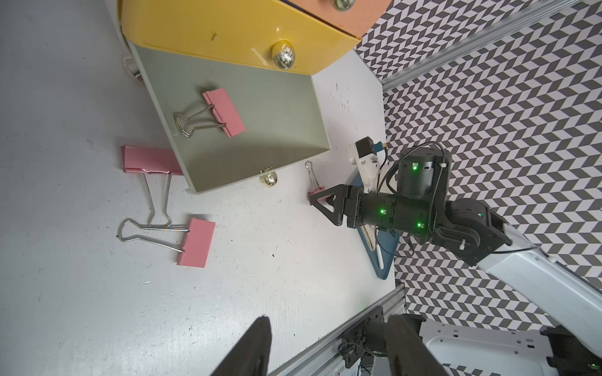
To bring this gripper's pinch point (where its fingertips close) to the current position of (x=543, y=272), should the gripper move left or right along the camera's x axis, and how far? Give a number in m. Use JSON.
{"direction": "right", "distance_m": 0.282}

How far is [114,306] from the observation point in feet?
0.657

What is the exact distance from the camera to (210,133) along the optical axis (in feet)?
0.891

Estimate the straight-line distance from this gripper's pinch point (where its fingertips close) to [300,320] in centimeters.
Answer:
32.9

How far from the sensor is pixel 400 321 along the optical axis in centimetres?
8.4

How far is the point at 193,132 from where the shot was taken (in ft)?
0.844

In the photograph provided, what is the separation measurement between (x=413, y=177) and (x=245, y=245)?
26.0 cm

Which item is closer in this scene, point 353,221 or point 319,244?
point 353,221

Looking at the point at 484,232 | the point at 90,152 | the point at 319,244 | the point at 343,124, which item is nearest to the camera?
the point at 90,152

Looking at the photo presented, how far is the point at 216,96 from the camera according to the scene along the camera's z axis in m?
0.265

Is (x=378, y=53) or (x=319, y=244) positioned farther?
(x=378, y=53)

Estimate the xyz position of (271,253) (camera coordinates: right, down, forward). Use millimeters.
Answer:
(-77, 82, 349)

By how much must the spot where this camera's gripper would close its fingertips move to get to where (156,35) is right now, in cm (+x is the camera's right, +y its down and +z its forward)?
(-11.1, -15.7, 5.0)

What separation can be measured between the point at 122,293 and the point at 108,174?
110 mm

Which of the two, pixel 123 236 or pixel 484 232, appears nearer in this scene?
pixel 123 236

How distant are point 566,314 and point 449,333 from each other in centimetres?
16.7

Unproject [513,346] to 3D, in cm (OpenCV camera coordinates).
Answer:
(30.0, 20.8, 32.2)

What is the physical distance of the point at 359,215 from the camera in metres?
0.360

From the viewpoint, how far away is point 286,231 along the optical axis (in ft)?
1.244

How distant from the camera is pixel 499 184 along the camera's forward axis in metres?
0.624

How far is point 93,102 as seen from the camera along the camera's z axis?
0.665 ft

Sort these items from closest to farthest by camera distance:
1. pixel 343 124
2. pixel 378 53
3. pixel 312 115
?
pixel 312 115 → pixel 343 124 → pixel 378 53

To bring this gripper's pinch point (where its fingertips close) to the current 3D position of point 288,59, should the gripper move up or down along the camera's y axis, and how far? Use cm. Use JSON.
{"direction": "up", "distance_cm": 18.0}

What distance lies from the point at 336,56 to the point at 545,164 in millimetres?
659

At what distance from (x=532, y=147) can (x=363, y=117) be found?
46.6cm

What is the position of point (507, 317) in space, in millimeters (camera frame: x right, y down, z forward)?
(548, 315, 609)

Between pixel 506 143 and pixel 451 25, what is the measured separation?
360 mm
